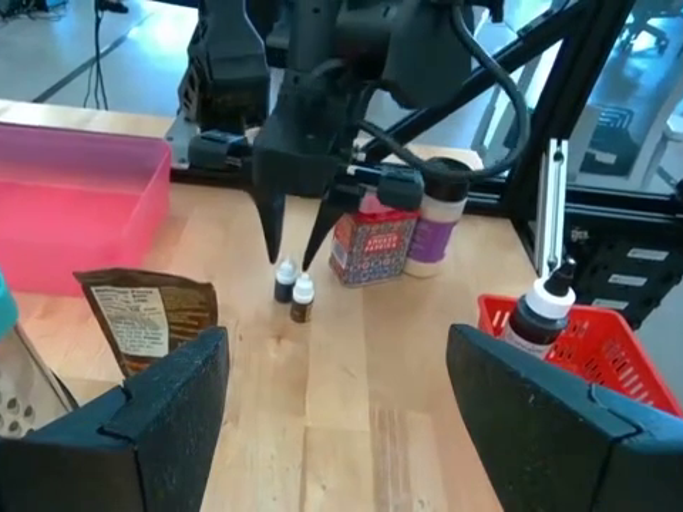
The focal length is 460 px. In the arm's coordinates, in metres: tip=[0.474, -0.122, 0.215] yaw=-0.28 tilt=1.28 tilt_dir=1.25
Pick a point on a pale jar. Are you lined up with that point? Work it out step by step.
Pale jar: at (436, 214)
Spot straight below the gripper: below the image
Offset right in the image ≈ 0.130 m
Offset up in the image ≈ 0.278 m
Image right, in the arm's axes = (cos(yaw), sin(yaw)) = (cos(-0.28), sin(-0.28)) = (0.961, -0.276)
Image up, in the arm's axes = (-sin(yaw), cos(yaw)) = (0.276, 0.961)
Move = offset right × image right + offset up × image up = 0.130 × (0.961, -0.276) + 0.278 × (0.276, 0.961) = (0.202, 0.231) m
New position = tip + move = (0.474, -0.122) + (0.202, 0.231) = (0.676, 0.109) m
Distance to move = √(0.202² + 0.231²) = 0.307 m
Lined up (within 0.02 m)? 0.307 ≥ 0.02, so no
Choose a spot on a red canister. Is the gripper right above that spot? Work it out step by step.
Red canister: at (372, 243)
Spot straight below the gripper: below the image
Offset right in the image ≈ 0.076 m
Offset up in the image ≈ 0.264 m
Image right, in the arm's axes = (cos(yaw), sin(yaw)) = (cos(-0.28), sin(-0.28)) = (0.961, -0.276)
Image up, in the arm's axes = (-sin(yaw), cos(yaw)) = (0.276, 0.961)
Move = offset right × image right + offset up × image up = 0.076 × (0.961, -0.276) + 0.264 × (0.276, 0.961) = (0.146, 0.233) m
New position = tip + move = (0.474, -0.122) + (0.146, 0.233) = (0.620, 0.111) m
Distance to move = √(0.146² + 0.233²) = 0.275 m
Lined up (within 0.02 m)? 0.275 ≥ 0.02, so no
